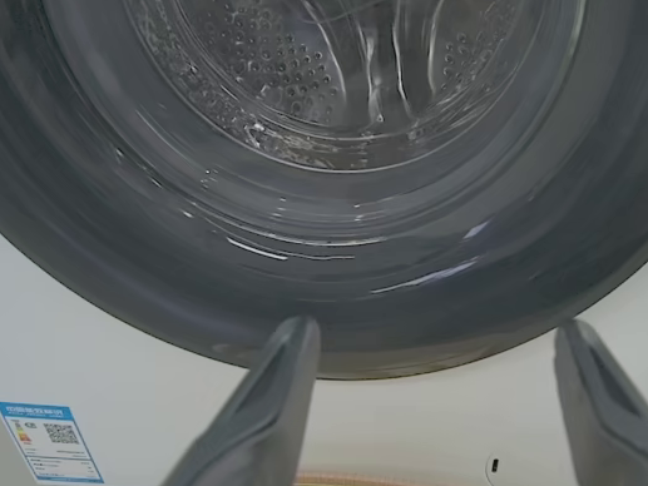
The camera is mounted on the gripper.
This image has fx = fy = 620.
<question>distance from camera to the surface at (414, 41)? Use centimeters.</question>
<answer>38.3 cm</answer>
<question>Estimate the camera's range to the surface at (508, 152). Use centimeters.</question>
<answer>37.2 cm</answer>
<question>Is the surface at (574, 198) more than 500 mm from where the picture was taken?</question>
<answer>No</answer>
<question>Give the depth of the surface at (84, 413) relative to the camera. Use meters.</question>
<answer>0.550 m</answer>
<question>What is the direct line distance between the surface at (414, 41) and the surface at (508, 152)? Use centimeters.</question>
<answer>9.0 cm</answer>
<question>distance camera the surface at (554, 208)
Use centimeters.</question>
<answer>34.8 cm</answer>
